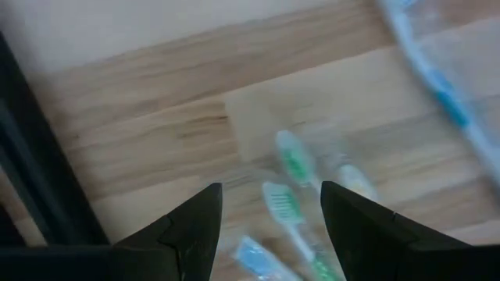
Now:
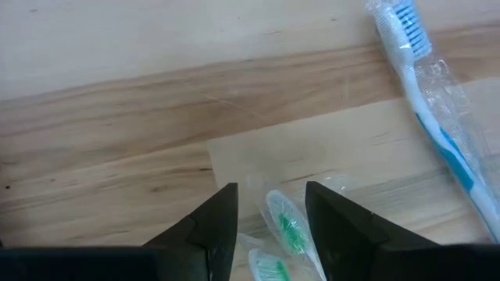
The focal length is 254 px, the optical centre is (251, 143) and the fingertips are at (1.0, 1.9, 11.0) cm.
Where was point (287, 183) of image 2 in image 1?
[294, 126]
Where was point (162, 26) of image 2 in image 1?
out of view
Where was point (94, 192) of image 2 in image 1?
[136, 139]
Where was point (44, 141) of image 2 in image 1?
[98, 99]
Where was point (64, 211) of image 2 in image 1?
[116, 155]
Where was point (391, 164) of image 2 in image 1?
[387, 108]
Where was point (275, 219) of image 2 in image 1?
[283, 155]
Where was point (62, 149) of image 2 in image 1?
[111, 105]
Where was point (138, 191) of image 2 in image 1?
[169, 138]
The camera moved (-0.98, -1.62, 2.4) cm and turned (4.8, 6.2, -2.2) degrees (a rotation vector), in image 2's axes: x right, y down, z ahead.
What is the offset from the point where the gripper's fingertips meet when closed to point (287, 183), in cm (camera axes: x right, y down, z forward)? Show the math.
Same point in image 1: (294, 126)
Lens distortion: small
Without the rotation = (294, 126) rotated by (-4.8, -6.2, 2.2) degrees = (266, 149)
Parallax in y = 149 - 183 = -34 px
Pixels from centre = 149 - 143 = 6 px
Depth = (focal length * move down - pixels from centre * move ahead) / parallax = (254 * (-1.62) - 6 * 2.4) / (-34) = (-411.48 - 14.4) / (-34) = -425.88 / (-34) = 12.5 cm
Right of the camera = (x - centre x) * depth / focal length = (287 - 251) * 12.5 / 254 = 1.8 cm
Down from the camera = (y - centre y) * depth / focal length = (183 - 143) * 12.5 / 254 = 2.0 cm
From the fingertips = (right, down, depth) - fingertips = (1.8, 2.0, 12.5) - (1.0, 1.9, 11.0) = (0.8, 0.1, 1.5) cm
Between the fingers? maybe
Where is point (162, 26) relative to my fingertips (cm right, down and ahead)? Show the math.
Same point in image 1: out of view, so can't triangulate
Estimated depth ≈ 11.0 cm
Right of the camera = (x - centre x) * depth / focal length = (162 - 251) * 11.0 / 254 = -3.9 cm
Down from the camera = (y - centre y) * depth / focal length = (26 - 143) * 11.0 / 254 = -5.1 cm
From the fingertips = (right, down, depth) - fingertips = (-3.9, -5.1, 11.0) - (1.0, 1.9, 11.0) = (-4.9, -7.0, 0.0) cm
Between the fingers? no
